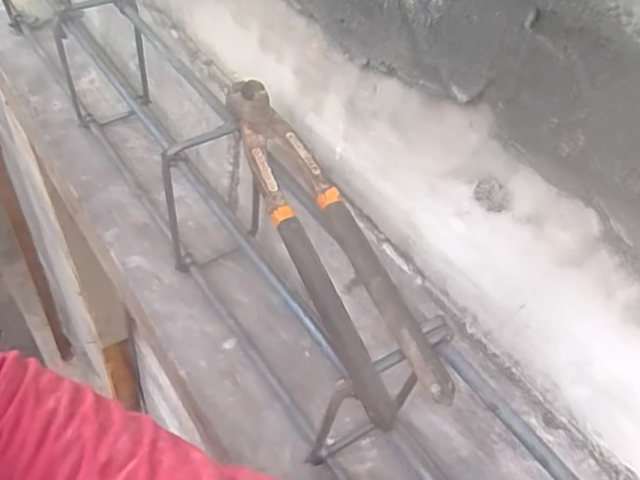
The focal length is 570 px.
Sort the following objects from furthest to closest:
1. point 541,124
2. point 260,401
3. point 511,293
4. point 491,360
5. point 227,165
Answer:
point 227,165
point 260,401
point 491,360
point 511,293
point 541,124

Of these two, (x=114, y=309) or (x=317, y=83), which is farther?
(x=114, y=309)

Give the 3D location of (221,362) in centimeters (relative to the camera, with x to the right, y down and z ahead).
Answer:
(-7.5, 9.1, 43.3)

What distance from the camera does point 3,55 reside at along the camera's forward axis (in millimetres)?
583

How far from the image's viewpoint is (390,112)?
0.310m

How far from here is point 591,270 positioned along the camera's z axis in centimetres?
25.8

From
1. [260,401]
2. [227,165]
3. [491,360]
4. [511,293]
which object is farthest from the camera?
[227,165]

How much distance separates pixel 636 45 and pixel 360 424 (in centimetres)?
30.7

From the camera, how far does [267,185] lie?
0.330m

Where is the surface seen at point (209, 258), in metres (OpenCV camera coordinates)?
(-0.096, 0.015, 0.482)

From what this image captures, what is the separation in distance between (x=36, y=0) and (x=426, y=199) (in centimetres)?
57.6

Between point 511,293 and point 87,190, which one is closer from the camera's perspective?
point 511,293

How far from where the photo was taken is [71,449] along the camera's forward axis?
0.994ft

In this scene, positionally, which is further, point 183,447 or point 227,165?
point 227,165

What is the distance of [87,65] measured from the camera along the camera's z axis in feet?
1.968

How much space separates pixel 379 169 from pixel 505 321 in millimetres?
104

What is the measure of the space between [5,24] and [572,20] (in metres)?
0.634

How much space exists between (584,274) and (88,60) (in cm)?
54.2

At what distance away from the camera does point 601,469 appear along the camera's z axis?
0.304 meters

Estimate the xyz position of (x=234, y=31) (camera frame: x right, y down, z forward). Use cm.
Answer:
(-6.2, -15.1, 39.5)

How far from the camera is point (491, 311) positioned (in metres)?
0.316

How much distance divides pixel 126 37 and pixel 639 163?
0.513m

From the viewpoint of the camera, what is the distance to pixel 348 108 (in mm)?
333
